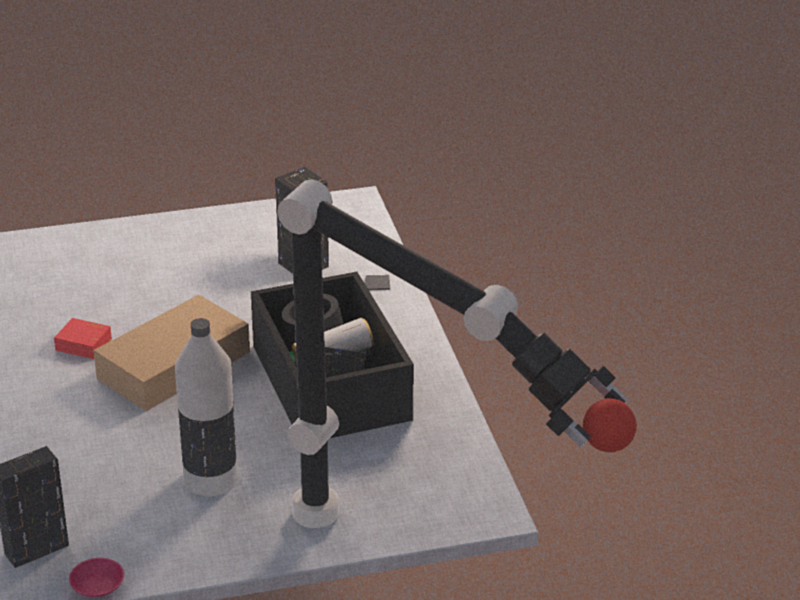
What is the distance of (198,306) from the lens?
3299 mm

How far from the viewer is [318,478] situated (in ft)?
9.379

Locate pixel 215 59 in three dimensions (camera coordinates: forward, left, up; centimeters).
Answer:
(599.9, 60.5, 78.9)

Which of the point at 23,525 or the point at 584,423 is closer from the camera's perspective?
the point at 584,423

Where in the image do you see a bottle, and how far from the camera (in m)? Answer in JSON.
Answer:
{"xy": [206, 414], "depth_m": 2.869}

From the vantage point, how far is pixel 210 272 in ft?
11.508

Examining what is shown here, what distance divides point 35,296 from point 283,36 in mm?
2860

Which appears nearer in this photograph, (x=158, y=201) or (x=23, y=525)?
(x=23, y=525)

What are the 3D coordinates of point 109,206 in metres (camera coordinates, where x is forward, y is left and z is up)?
(5.229, 0.831, 0.267)

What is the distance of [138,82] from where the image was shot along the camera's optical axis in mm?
5861

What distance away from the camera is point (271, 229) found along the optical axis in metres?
3.637

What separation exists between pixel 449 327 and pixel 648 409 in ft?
1.931

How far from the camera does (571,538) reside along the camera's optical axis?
13.346 ft

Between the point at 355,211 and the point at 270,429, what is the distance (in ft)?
2.370

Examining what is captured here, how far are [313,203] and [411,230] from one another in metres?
2.559

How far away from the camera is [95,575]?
2801 millimetres

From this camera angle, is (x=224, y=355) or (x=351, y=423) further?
(x=351, y=423)

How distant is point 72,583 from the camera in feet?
9.090
